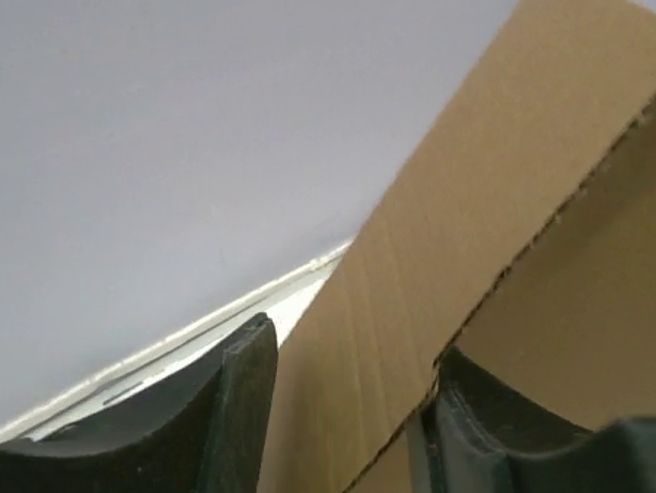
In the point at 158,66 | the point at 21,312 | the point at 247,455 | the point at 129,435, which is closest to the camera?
the point at 129,435

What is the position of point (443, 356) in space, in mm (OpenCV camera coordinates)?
(21, 20, 101)

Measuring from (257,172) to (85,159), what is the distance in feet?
0.56

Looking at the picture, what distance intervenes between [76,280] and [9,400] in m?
0.13

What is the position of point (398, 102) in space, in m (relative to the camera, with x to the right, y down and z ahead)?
(0.083, -0.167, 0.666)

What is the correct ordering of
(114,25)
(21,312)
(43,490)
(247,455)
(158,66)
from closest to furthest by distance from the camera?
1. (43,490)
2. (247,455)
3. (114,25)
4. (158,66)
5. (21,312)

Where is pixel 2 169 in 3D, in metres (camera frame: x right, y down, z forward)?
(-0.243, -0.057, 0.441)

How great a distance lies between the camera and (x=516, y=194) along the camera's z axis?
9.8cm

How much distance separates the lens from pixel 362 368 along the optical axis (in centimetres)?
13.1

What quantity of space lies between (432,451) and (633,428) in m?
0.07

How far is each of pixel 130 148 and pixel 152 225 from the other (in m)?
0.08

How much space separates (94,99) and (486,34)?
18.65 inches

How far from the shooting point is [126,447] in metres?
0.06

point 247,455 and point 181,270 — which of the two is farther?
point 181,270

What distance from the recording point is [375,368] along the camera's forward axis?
126mm

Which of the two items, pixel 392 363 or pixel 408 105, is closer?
pixel 392 363

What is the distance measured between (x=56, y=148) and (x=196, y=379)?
41.8cm

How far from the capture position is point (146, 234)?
0.55 m

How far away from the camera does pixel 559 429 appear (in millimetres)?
73

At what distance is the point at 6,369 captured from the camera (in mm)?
527

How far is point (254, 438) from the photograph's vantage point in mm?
121

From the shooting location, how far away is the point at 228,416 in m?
0.10

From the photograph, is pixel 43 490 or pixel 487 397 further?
pixel 487 397
